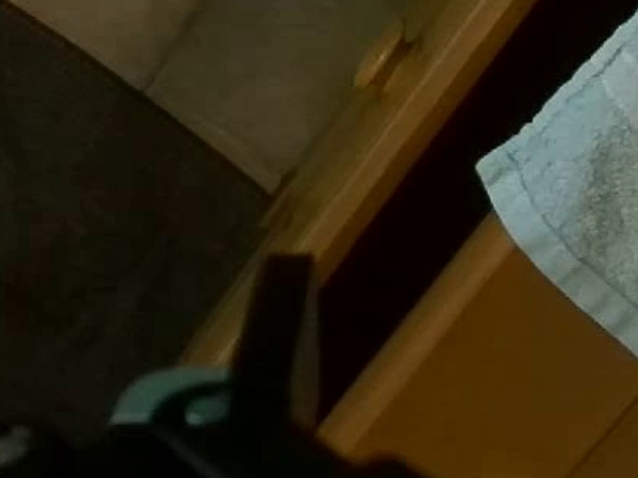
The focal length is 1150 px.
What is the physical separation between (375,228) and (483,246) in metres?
0.121

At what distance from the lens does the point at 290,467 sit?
10.6 cm

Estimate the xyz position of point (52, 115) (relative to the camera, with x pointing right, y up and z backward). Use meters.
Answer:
(-0.311, 0.147, -1.375)

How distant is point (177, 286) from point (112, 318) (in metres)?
0.096

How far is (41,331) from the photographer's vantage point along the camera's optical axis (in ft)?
4.871

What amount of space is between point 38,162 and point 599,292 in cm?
106.3

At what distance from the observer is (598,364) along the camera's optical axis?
1.492ft

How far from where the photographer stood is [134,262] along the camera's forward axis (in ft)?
4.718

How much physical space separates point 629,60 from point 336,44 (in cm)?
92.6

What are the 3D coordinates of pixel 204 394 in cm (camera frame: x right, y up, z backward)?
(-1.1, -1.6, -12.0)

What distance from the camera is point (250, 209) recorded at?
139.8 centimetres

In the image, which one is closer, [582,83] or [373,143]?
[582,83]

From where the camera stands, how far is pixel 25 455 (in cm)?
11.1

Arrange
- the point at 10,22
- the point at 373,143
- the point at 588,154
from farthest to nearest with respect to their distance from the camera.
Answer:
1. the point at 10,22
2. the point at 373,143
3. the point at 588,154

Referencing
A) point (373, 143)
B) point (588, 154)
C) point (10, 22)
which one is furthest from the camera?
point (10, 22)

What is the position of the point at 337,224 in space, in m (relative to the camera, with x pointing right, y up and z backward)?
(0.010, 0.007, -0.563)

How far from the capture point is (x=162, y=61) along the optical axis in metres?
1.344

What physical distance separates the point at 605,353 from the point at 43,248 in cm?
108.6

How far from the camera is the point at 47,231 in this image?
4.697ft

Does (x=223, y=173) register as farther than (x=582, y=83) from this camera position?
Yes

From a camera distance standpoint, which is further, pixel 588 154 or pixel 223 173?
pixel 223 173

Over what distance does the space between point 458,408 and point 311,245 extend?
138 mm

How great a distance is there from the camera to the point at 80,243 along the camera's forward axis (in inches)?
56.50
